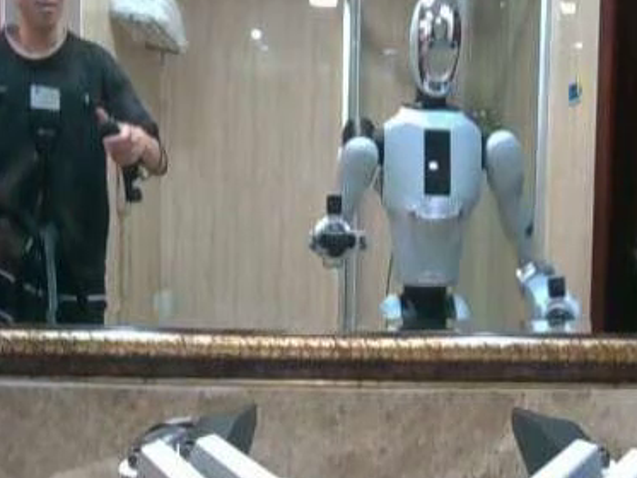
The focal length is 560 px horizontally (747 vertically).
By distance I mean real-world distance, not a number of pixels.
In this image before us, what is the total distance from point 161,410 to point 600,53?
167.8cm

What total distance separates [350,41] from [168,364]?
2.264 metres

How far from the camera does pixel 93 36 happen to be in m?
2.181

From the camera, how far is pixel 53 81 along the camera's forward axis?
5.131ft

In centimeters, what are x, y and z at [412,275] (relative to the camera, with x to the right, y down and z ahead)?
(25.6, 7.3, 144.8)

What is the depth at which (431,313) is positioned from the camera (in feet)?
4.767

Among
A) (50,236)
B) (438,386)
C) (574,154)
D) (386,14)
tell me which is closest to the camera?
(438,386)

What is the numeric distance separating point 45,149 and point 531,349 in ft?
4.324

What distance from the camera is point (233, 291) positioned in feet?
9.204

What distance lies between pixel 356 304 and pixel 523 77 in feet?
3.662

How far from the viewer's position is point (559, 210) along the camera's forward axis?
6.821 ft

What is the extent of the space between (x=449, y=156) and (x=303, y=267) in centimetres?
142.6

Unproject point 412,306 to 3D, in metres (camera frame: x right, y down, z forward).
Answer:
(0.257, 0.135, 1.453)

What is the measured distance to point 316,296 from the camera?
2.793m

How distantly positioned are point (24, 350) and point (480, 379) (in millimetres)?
596

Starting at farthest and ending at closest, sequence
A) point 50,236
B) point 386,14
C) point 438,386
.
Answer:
1. point 386,14
2. point 50,236
3. point 438,386

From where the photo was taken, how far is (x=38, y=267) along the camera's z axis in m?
1.504

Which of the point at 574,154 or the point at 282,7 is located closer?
the point at 574,154

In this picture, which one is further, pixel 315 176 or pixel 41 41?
pixel 315 176

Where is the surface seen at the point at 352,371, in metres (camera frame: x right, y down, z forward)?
(0.048, 0.129, 0.715)

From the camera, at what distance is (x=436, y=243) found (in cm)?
143.9

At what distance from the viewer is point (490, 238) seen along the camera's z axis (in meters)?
2.818
